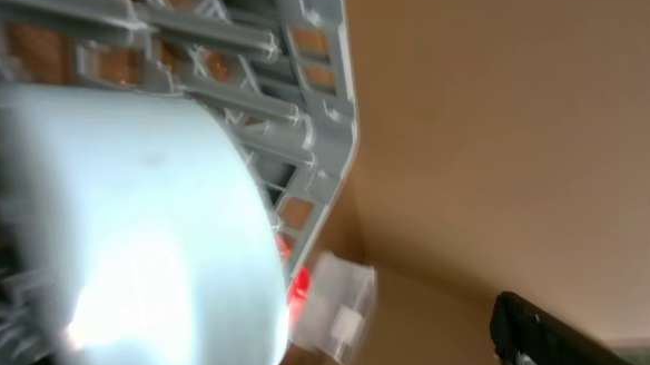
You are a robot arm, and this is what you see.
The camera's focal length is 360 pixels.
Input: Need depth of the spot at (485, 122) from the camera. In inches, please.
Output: 17.2 inches
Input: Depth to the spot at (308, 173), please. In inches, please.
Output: 12.2 inches
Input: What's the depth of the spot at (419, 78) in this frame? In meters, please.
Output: 0.422 meters
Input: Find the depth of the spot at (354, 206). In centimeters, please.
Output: 81.7 centimeters
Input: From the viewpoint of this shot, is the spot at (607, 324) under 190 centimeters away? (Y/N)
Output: Y
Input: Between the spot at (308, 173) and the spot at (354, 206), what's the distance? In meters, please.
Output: 0.516 meters
